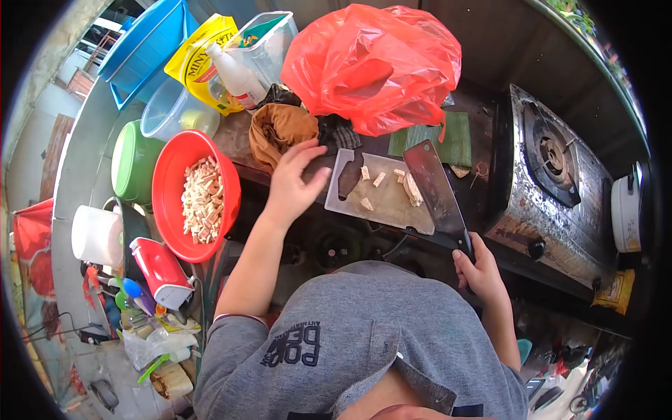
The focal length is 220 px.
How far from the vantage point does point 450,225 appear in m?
0.312

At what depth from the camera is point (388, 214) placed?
1.410 ft

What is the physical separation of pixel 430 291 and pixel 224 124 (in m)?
0.660

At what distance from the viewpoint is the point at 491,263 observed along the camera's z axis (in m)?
0.256

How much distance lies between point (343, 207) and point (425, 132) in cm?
25.8

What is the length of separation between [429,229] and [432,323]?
9.70 inches

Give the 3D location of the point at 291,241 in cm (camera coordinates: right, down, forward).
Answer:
(-23.7, 18.1, 141.0)

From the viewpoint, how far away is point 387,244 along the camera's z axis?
1232mm

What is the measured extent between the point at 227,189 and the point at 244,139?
0.684 feet

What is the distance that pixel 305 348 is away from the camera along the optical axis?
0.181 meters

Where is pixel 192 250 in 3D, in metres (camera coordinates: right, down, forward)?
(-0.363, 0.097, 0.493)

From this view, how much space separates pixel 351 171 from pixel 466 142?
28.2cm

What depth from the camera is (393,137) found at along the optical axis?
45.2cm

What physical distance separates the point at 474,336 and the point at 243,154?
0.614m

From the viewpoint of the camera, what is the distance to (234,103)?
511mm

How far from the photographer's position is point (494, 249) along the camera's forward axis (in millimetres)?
362

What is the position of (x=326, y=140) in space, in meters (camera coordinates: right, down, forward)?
(-0.002, -0.168, 0.469)

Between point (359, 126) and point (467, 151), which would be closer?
point (359, 126)

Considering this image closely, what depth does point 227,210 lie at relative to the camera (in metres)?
0.405
